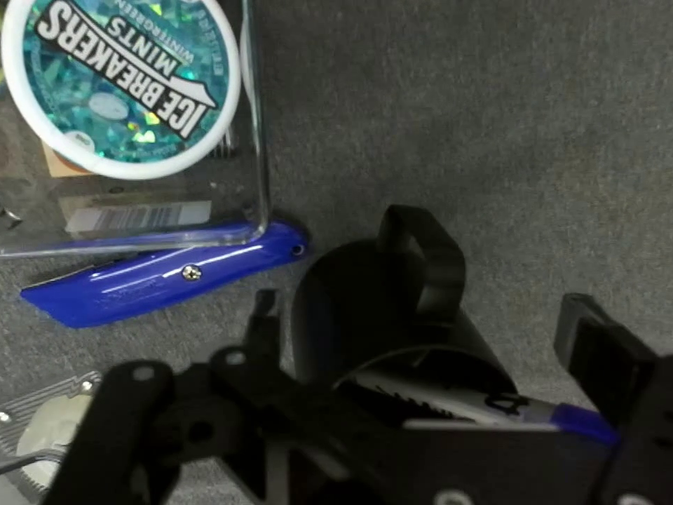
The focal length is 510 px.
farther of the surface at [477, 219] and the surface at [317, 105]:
the surface at [477, 219]
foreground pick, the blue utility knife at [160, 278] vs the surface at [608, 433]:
the surface at [608, 433]
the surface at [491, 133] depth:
25.8 cm
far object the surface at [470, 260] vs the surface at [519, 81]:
the surface at [470, 260]
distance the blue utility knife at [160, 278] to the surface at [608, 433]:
20.1 cm
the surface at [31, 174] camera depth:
23.4 cm
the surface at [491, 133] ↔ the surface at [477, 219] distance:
4.6 cm
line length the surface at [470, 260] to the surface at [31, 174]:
22.6 cm
